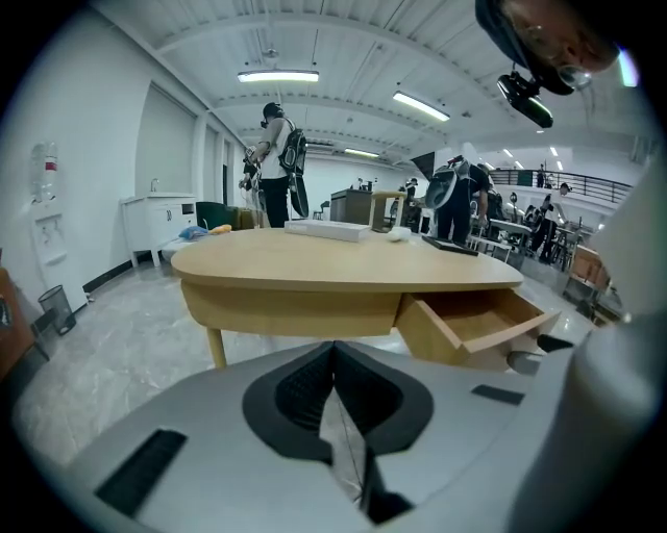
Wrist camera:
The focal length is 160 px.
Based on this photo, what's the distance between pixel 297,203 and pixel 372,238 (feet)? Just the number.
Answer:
3.7
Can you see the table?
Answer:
yes
